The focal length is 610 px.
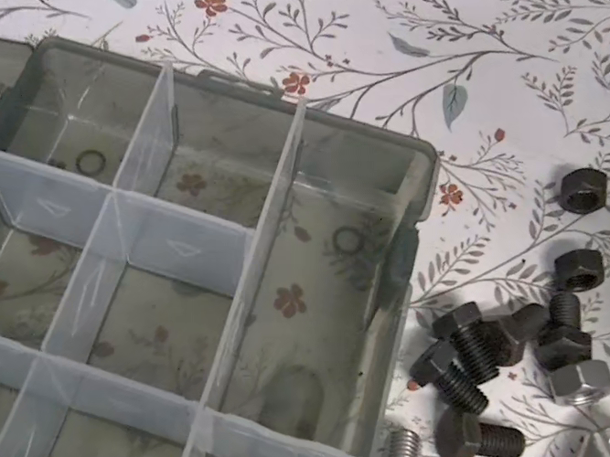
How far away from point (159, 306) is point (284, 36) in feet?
0.609

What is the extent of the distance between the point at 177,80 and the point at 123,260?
0.084m

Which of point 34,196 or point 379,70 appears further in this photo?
point 379,70

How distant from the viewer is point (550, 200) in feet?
1.175

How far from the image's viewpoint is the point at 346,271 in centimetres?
31.6

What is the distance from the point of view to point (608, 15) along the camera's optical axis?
44.1 cm

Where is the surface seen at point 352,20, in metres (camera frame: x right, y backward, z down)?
(0.025, -0.411, -0.115)

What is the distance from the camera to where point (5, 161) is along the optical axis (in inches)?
10.08

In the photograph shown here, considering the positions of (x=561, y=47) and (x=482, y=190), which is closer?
(x=482, y=190)

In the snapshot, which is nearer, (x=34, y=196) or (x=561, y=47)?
(x=34, y=196)

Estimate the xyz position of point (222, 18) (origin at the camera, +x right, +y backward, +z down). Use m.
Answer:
(-0.053, -0.399, -0.116)

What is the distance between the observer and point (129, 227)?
0.885ft

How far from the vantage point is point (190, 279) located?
0.965ft

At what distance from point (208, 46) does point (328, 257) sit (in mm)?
150

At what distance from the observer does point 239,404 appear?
0.886 ft

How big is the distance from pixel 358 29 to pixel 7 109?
21.5cm

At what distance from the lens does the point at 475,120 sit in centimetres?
38.2
